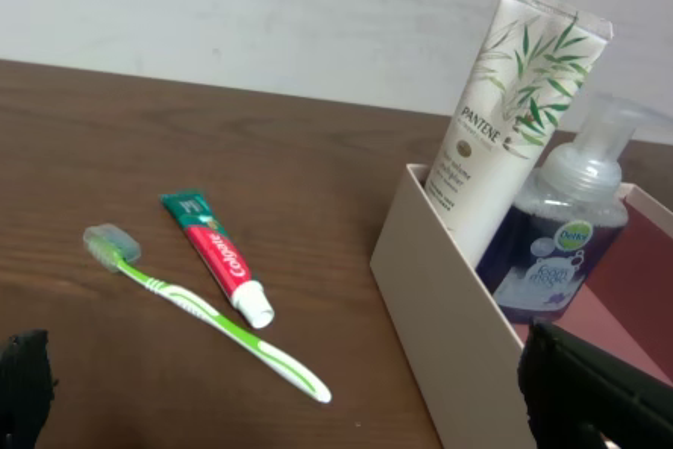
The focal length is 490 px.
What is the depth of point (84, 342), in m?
0.277
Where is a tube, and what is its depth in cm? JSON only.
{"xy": [547, 38], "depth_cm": 23.8}
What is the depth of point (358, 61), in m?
0.604
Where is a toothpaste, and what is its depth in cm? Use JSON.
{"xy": [187, 205], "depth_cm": 37.7}
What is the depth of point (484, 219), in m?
0.276
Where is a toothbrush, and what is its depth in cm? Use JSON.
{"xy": [112, 246], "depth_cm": 32.6}
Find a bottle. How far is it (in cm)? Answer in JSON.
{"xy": [564, 222], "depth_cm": 29.9}
